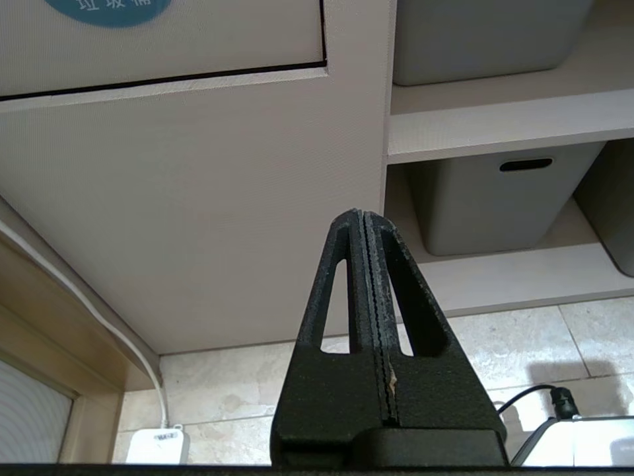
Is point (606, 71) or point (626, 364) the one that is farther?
point (626, 364)

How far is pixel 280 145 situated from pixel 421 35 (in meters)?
0.204

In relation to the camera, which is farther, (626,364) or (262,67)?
(626,364)

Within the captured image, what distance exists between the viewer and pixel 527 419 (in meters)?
0.684

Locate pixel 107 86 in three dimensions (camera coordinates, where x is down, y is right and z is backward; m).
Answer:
(-0.130, -0.180, -0.373)

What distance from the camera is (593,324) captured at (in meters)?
0.769

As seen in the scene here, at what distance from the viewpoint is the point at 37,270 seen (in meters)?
0.475

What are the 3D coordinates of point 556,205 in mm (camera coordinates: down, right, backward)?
(-54, 402, -718)

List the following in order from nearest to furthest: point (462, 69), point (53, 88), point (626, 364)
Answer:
point (53, 88)
point (462, 69)
point (626, 364)

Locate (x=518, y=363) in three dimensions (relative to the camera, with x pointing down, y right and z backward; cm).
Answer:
(21.8, 34.8, -73.5)

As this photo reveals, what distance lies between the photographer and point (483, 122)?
0.486 m

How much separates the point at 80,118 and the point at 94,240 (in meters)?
0.171

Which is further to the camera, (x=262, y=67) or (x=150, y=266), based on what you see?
(x=150, y=266)

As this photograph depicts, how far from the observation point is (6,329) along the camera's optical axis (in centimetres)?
51.2

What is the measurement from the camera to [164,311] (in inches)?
25.22

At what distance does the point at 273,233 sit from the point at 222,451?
1.342 ft

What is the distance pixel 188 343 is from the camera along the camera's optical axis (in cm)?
72.9

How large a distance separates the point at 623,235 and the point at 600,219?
6.6 centimetres

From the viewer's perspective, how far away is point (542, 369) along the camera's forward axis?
72.8 cm

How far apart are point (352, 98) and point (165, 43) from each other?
0.162 metres

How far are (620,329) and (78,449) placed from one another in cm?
92.5

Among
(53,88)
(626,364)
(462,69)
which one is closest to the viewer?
(53,88)

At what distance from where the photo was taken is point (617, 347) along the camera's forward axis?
74.3 cm
